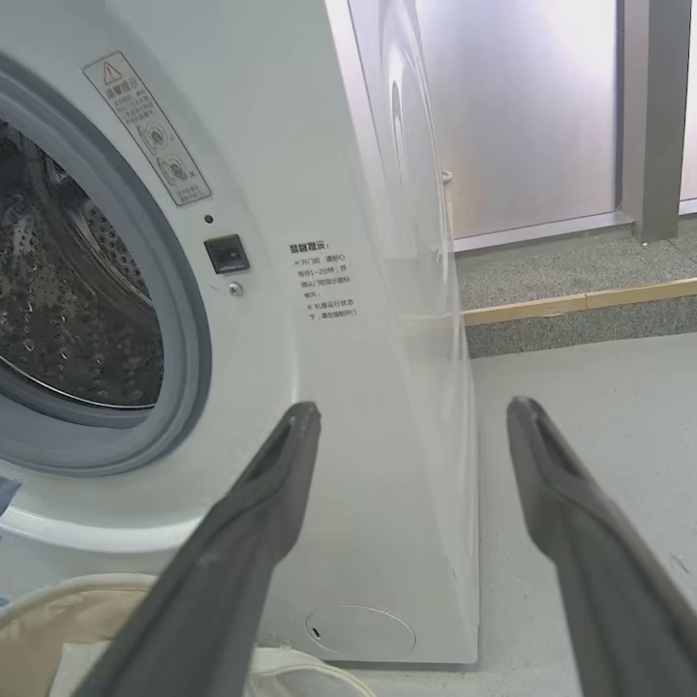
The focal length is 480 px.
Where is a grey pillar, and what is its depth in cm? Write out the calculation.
Position in the image: (662, 98)
Endpoints: (618, 119), (685, 120)
Size in the image = √((685 − 618)² + (120 − 119)²) = 67 px
Real size ≈ 12.7 cm
Distance = focal length × real size / size in the image = 480 × 12.7 / 67 = 91.0 cm
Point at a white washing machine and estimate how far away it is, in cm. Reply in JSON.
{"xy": [185, 141], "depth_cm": 25.4}
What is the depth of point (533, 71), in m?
0.94
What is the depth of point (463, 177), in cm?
105.6
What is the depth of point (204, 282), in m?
0.30
